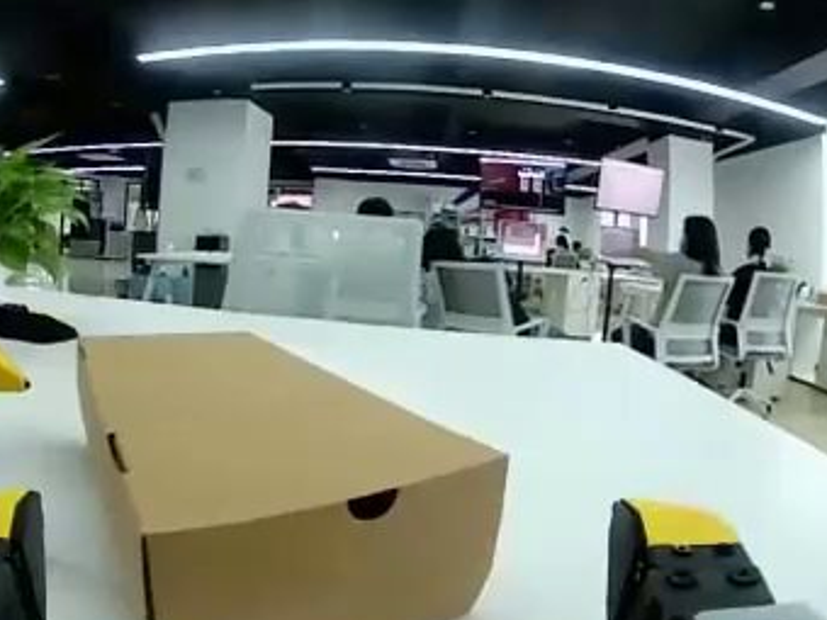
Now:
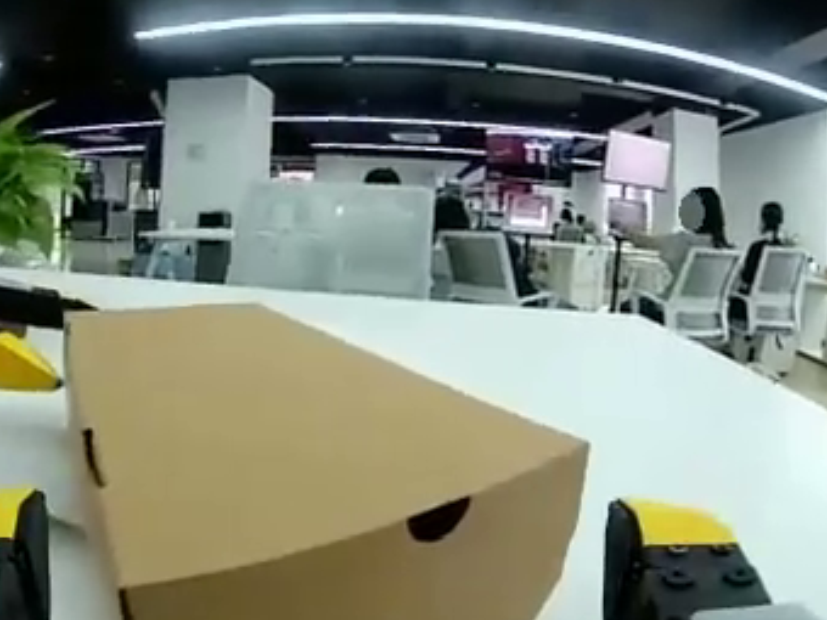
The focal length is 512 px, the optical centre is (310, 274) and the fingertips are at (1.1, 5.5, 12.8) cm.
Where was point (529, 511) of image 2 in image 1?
[458, 508]
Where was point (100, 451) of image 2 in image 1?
[122, 447]
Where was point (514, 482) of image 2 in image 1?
[435, 481]
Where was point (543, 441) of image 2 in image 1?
[471, 453]
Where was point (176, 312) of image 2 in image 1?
[177, 338]
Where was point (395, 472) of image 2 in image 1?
[349, 473]
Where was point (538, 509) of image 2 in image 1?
[467, 507]
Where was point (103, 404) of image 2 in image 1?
[120, 415]
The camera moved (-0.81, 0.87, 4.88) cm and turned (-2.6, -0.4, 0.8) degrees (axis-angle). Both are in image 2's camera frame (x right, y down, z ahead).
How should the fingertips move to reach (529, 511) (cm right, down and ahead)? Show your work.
In image 1: (458, 508)
Lens distortion: too large to triangulate
Estimated depth ≈ 14.0 cm
Right of the camera ≈ 7.0 cm
Down from the camera ≈ 7.6 cm
Offset = (right, down, depth) - fingertips = (7.0, 7.6, 14.0) - (1.1, 5.5, 12.8) = (5.9, 2.1, 1.2) cm
Would closing now pinch that exact spot? no
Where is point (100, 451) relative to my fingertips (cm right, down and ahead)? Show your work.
In image 1: (122, 447)
Lens distortion: significant, but it mostly cancels in the depth
Without the rotation = (122, 447) rotated by (2.6, 0.4, -0.8) degrees = (131, 424)
Shift in x = 131 - 100 = 31 px
Pixels from centre = 131 - 310 = -179 px
Depth = (focal length · move right - pixels from centre · move ahead) / shift = (512 · (-0.81) - (-179) · 4.88) / 31 = (-414.72 - (-873.52)) / 31 = 458.8 / 31 = 14.8 cm
Right of the camera ≈ -6.7 cm
Down from the camera ≈ 5.7 cm
Offset = (right, down, depth) - fingertips = (-6.7, 5.7, 14.8) - (1.1, 5.5, 12.8) = (-7.8, 0.2, 2.0) cm
Would closing now pinch that exact spot? no
